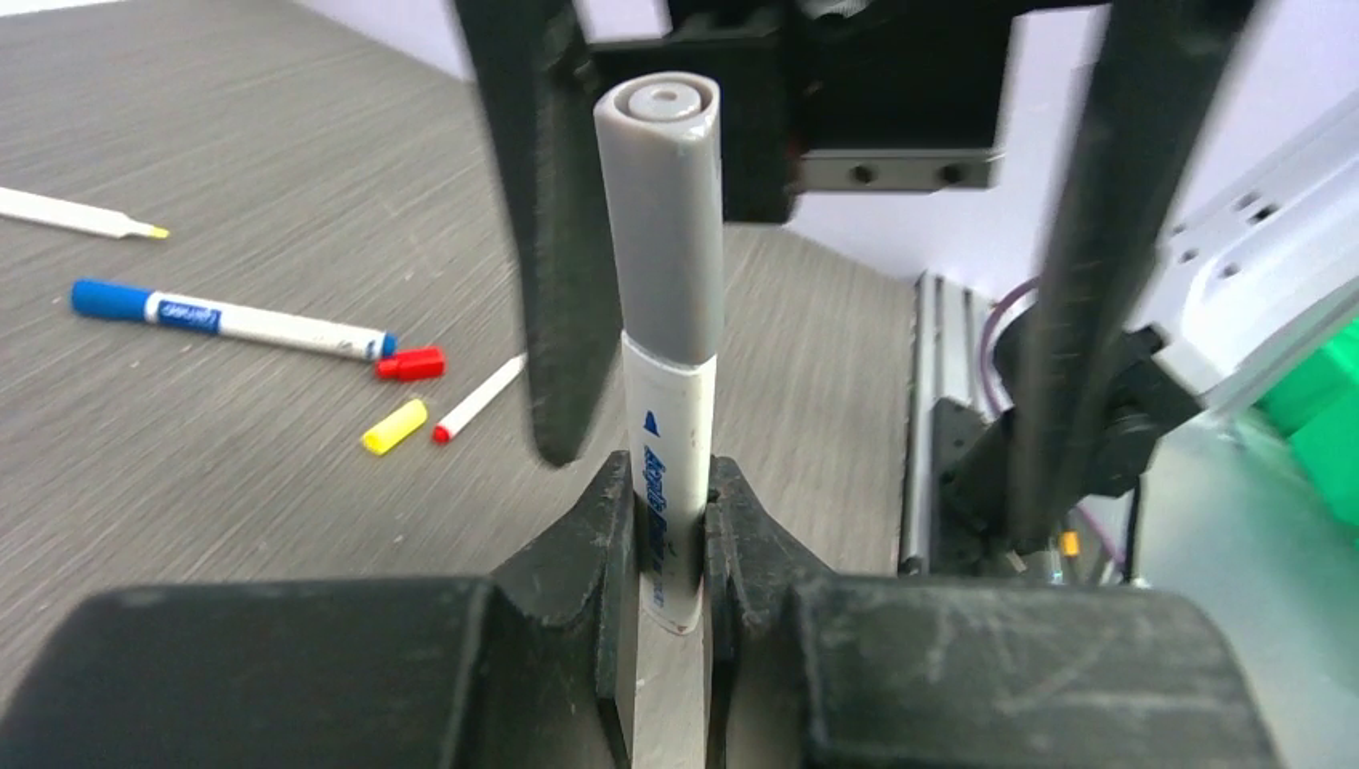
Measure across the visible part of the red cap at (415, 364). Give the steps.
Real size ≈ 3.4 cm
Edges: (375, 371), (445, 359)
Size in pixels = √((445 - 375)² + (371 - 359)²) = 71 px
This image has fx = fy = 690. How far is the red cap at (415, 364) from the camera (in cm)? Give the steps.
Distance = focal length × real size / size in pixels = 690 × 3.4 / 71 = 33.0 cm
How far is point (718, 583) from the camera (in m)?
0.081
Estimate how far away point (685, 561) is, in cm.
12.1
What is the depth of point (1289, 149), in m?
0.298
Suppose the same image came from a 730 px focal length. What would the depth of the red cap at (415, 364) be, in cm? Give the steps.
Distance = focal length × real size / size in pixels = 730 × 3.4 / 71 = 35.0 cm
